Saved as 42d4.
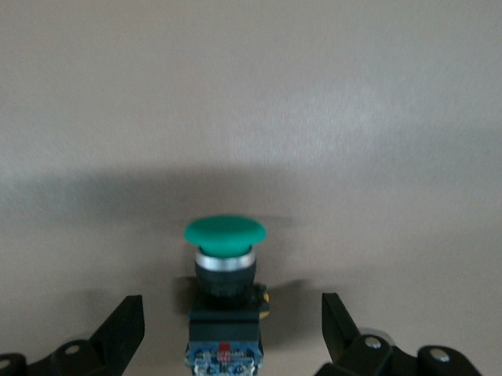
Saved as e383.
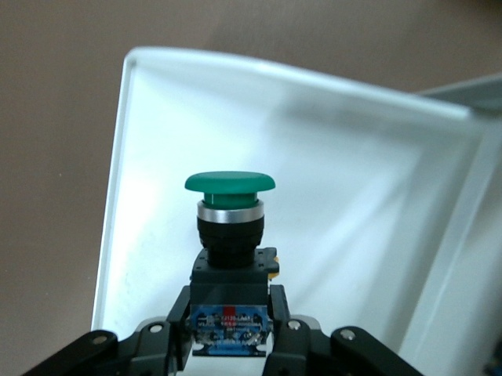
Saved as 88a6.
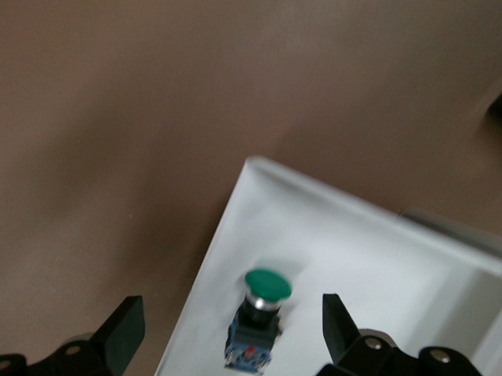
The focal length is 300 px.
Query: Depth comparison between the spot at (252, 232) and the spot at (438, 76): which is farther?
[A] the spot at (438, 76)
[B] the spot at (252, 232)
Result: A
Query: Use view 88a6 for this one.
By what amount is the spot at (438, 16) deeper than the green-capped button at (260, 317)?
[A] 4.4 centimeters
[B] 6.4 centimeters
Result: B
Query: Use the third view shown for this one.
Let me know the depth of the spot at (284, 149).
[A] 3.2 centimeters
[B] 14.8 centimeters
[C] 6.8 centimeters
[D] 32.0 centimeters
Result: D
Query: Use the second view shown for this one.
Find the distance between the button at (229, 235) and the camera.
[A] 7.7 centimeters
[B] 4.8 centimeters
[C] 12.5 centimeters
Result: C
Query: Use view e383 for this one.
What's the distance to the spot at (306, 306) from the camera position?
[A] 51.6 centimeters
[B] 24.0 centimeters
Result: B
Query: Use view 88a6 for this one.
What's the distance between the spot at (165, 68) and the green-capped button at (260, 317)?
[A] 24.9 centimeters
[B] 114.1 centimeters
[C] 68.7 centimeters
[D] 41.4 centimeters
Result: A
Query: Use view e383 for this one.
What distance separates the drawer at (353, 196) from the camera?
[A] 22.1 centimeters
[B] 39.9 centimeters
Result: A
